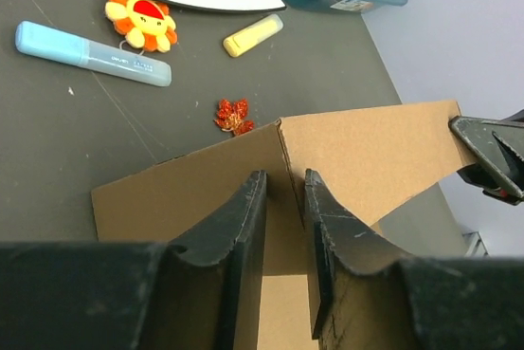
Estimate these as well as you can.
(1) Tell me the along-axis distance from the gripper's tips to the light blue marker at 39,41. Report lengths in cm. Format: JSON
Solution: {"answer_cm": 13.1}
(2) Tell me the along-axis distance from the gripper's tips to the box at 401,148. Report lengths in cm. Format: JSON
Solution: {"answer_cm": 5.9}
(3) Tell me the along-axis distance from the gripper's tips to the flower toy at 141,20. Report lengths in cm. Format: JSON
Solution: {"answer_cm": 20.0}
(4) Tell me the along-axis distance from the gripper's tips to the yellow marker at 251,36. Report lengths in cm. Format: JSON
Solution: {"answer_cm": 28.2}
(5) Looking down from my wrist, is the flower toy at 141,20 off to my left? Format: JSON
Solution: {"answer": true}
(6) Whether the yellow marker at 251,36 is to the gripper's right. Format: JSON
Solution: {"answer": false}
